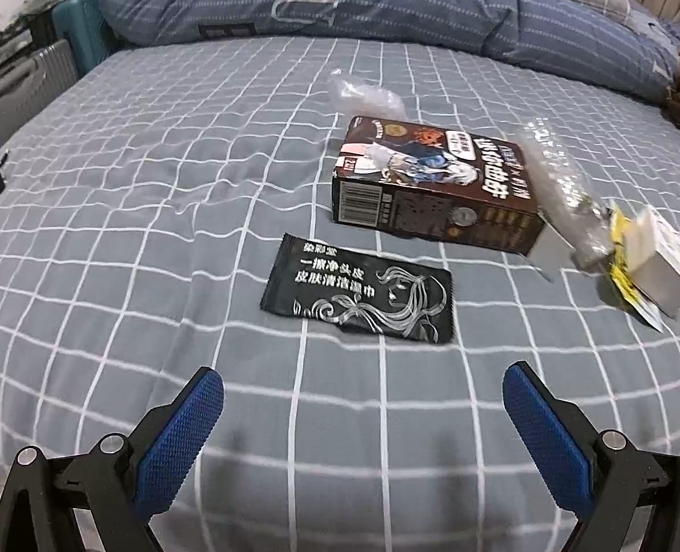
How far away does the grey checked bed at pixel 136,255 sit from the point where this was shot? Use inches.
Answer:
9.2
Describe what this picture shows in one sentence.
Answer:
A gripper with blue-padded fingers is held over a grey checked bed cover, on which lie a flat black packet with white Chinese writing, a dark brown printed box and some clear plastic packaging.
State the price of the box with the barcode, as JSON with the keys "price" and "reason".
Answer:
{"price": null, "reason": "The photo doesn't show what the box cost, so I can't tell."}
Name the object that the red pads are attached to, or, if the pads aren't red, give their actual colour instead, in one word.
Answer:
Blue
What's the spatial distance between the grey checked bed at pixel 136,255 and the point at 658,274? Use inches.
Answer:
15.9
